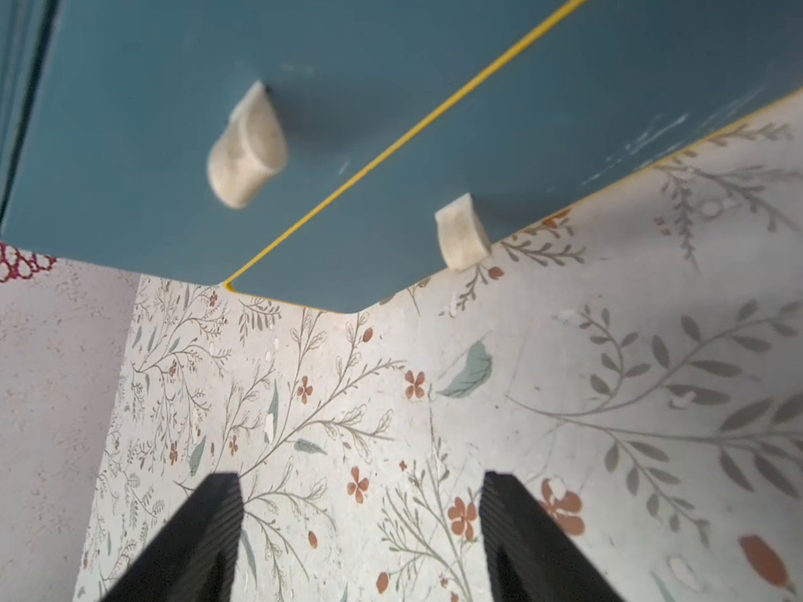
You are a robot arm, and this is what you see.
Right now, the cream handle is 7.5 cm from the gripper tips.
